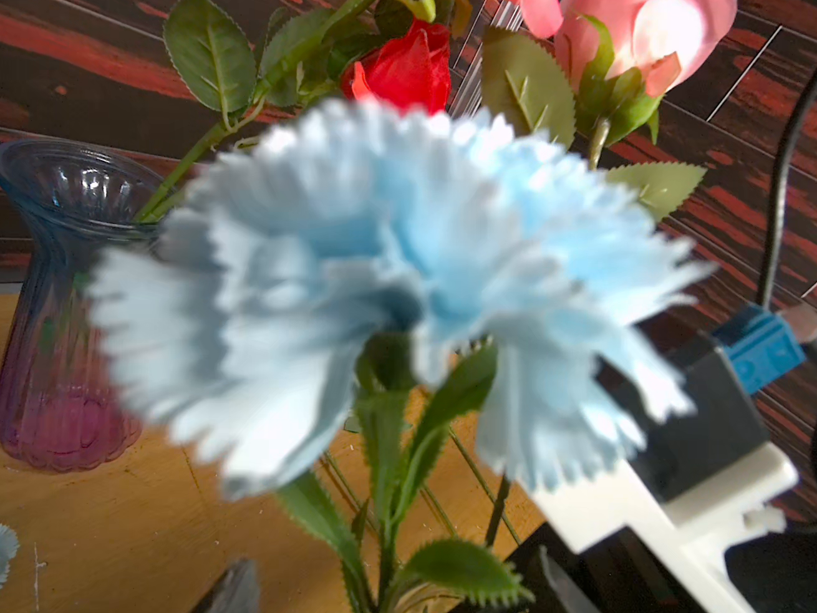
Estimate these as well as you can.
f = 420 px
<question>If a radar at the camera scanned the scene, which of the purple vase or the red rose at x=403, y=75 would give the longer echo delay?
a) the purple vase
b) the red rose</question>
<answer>a</answer>
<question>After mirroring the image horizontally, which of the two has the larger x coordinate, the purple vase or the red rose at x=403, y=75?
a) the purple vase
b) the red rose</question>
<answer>a</answer>
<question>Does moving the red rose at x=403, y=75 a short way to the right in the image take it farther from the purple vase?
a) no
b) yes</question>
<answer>b</answer>
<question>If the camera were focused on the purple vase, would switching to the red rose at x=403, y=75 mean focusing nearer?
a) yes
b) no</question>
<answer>a</answer>
